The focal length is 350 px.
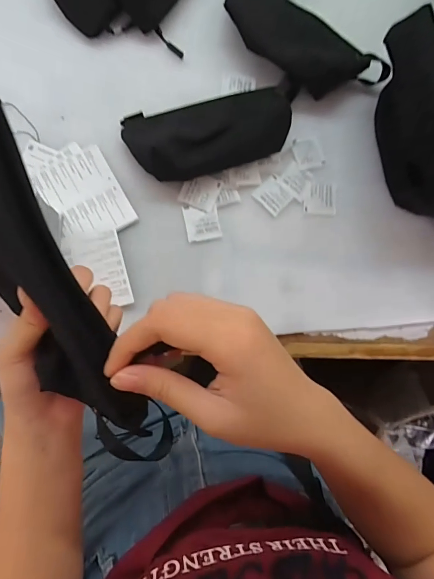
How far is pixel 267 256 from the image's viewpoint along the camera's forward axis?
42.0 cm

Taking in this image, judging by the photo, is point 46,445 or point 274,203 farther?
point 274,203

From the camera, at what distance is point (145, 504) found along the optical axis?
32.8cm

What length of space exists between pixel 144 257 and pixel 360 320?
26.3 cm

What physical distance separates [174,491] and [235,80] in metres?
0.46

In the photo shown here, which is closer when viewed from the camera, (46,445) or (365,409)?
(46,445)

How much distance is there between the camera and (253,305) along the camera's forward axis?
40.9 centimetres

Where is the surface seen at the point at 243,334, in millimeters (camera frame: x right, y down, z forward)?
(13, 22, 176)

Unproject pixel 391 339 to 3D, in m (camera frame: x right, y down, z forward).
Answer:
(0.211, 0.061, 0.429)

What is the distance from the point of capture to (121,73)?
16.97 inches

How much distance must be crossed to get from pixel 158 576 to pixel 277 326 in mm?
254

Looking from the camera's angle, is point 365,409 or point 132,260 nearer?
point 132,260

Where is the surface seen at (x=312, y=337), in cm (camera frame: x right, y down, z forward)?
(11.3, 5.7, 41.7)

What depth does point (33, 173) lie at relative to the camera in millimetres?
396

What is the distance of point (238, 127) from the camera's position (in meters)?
0.40

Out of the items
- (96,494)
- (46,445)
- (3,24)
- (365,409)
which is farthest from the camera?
(365,409)

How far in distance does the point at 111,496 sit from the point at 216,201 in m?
0.34

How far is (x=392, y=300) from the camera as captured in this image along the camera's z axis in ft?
1.41

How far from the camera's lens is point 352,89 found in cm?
45.6

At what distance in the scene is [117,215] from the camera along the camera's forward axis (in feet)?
1.32

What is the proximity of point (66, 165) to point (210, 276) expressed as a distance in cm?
20.7

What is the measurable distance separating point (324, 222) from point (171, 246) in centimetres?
18.8

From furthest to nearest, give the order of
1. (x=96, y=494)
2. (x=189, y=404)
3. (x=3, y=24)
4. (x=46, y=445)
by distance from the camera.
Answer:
(x=3, y=24) → (x=96, y=494) → (x=46, y=445) → (x=189, y=404)
